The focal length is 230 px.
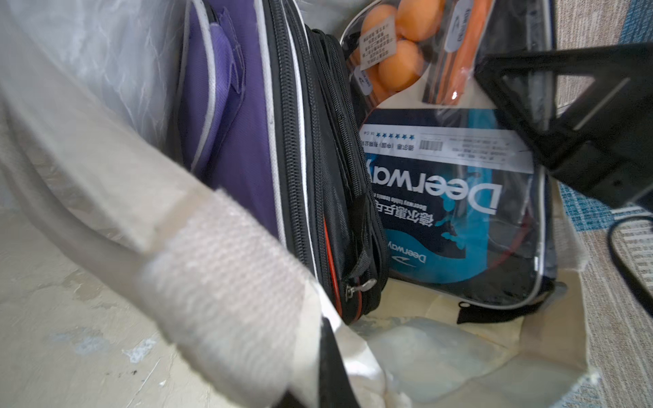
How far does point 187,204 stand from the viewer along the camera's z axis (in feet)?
0.196

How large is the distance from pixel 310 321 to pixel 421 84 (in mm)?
198

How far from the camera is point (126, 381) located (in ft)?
0.610

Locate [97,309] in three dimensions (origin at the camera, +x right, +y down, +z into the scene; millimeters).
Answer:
(-179, 83, 184)

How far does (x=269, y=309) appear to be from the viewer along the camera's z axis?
0.064 metres

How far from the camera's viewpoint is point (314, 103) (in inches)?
5.54

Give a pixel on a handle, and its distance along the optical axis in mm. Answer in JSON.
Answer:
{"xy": [219, 268], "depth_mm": 57}

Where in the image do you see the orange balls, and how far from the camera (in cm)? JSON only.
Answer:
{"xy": [402, 63], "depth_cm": 19.8}

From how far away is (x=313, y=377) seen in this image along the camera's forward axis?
2.49 inches

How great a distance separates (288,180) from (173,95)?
10.7cm

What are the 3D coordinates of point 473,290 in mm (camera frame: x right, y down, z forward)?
(122, 67, 181)

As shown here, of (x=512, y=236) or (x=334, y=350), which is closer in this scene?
(x=334, y=350)

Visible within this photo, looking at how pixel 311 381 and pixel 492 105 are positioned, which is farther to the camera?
pixel 492 105

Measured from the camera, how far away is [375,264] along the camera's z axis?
18.0cm

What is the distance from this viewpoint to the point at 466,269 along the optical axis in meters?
0.181

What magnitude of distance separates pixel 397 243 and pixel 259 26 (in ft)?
0.600

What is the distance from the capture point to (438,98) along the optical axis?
0.610 ft

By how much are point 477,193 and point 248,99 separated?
6.74 inches

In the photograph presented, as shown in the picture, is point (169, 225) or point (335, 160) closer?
point (169, 225)
